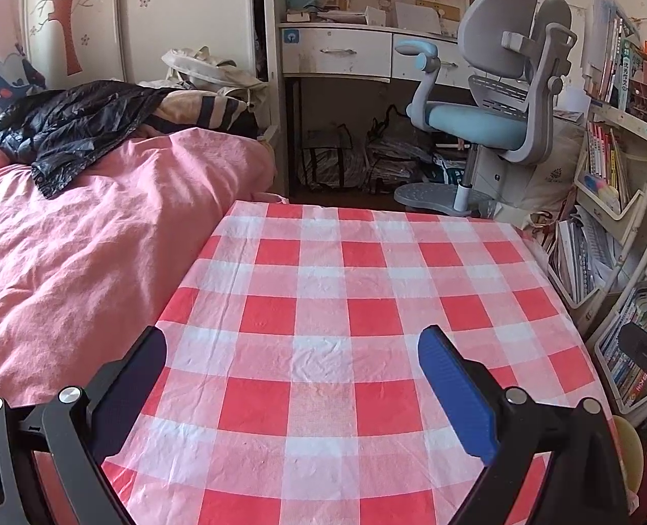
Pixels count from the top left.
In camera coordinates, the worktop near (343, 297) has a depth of 0.362 meters.
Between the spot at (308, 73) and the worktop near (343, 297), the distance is 1.009 meters.
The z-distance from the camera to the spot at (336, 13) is 0.940 meters.
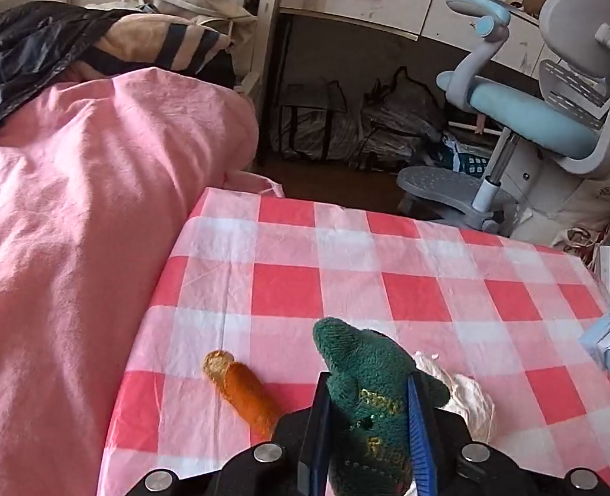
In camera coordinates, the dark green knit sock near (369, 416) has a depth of 0.097 meters.
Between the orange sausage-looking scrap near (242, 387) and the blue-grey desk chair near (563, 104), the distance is 0.780 meters.
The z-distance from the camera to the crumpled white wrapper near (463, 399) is 0.209 meters.
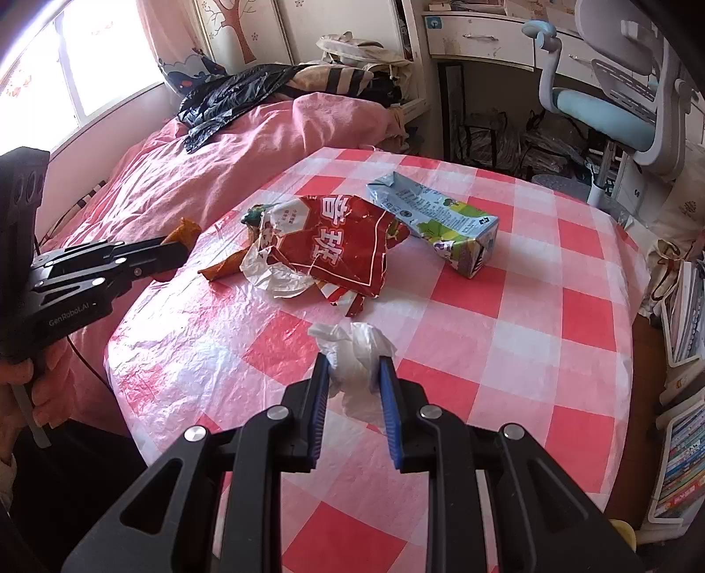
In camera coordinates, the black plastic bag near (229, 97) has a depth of 0.631 meters.
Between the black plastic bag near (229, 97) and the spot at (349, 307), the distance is 0.865 meters.
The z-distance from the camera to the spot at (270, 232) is 0.237 meters.
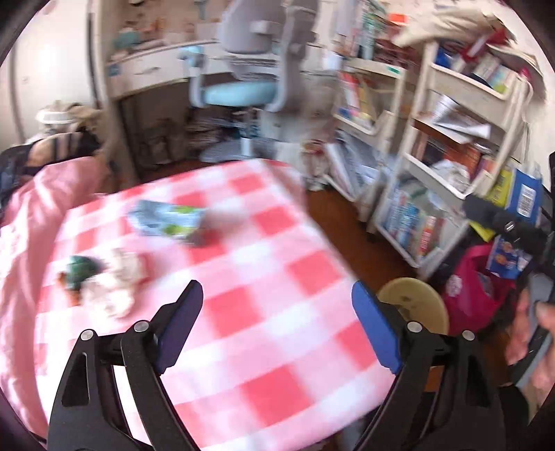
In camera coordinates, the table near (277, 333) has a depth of 0.210 meters.
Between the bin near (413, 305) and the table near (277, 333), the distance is 0.456 meters.
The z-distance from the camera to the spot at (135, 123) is 1.189 meters.
